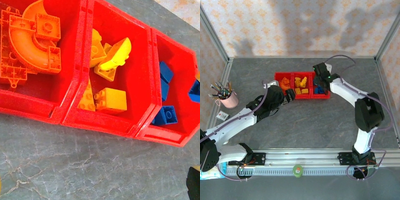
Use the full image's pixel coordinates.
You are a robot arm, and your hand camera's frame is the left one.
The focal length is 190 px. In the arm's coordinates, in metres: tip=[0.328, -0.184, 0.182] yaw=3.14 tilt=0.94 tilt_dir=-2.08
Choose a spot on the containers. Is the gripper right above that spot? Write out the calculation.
Containers: pixel (14, 102)
Going straight down, the gripper lands at: (17, 174)
Gap right in the image ≈ -0.019 m
Gap up in the image ≈ 0.076 m
Image right, in the arm's axes = (cos(yaw), sin(yaw)) = (cos(3.14), sin(3.14)) = (-1.000, 0.002)
Image up, in the arm's axes = (-sin(yaw), cos(yaw)) = (-0.002, -1.000)
Move = gap right × image right + gap up × image up = -0.019 × (-1.000, 0.002) + 0.076 × (-0.002, -1.000) = (0.019, -0.076) m
Target = tip + move = (0.328, -0.184) + (0.019, -0.076) = (0.347, -0.260) m
Length of the move = √(0.019² + (-0.076)²) = 0.078 m
Lined up (within 0.02 m)? 0.078 ≥ 0.02, so no
